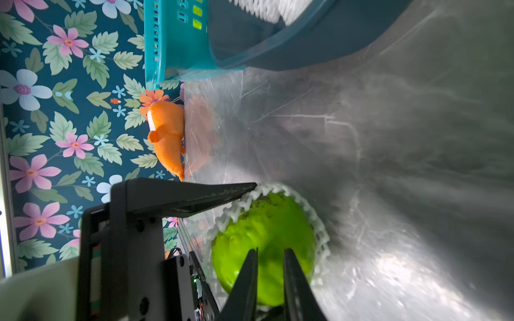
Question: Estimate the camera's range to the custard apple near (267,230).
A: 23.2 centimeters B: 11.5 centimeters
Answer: B

